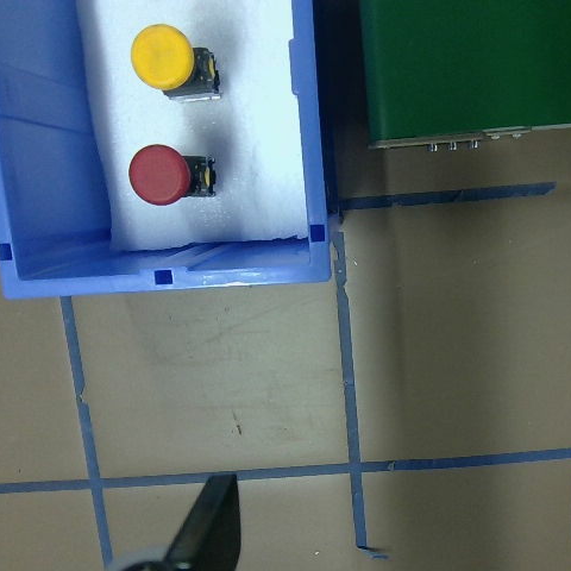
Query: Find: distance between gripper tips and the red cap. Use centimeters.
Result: 27.0 cm
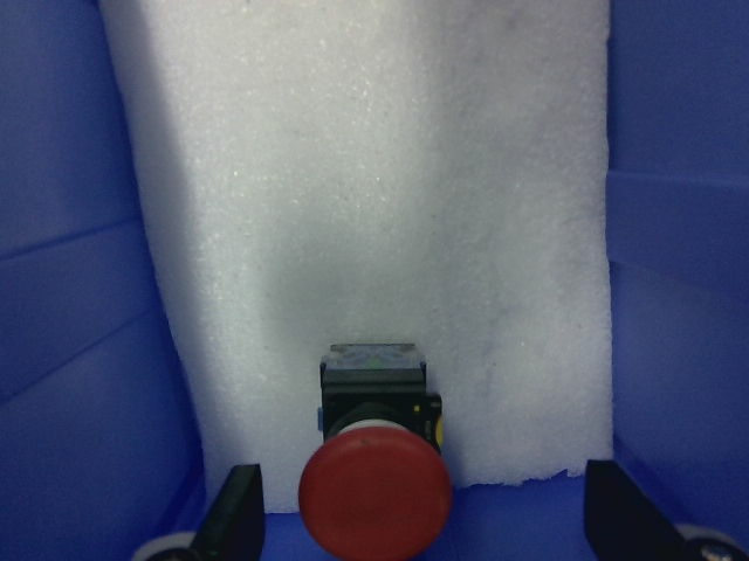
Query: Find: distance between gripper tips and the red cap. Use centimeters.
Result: 3.1 cm
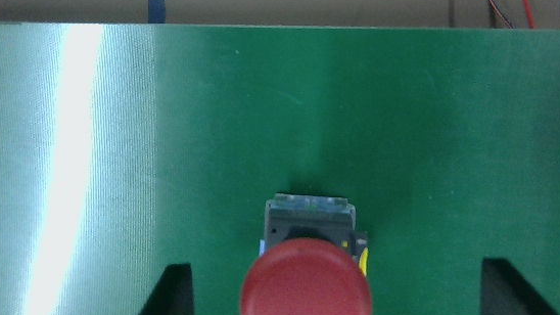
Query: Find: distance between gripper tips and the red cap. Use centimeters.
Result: 1.2 cm
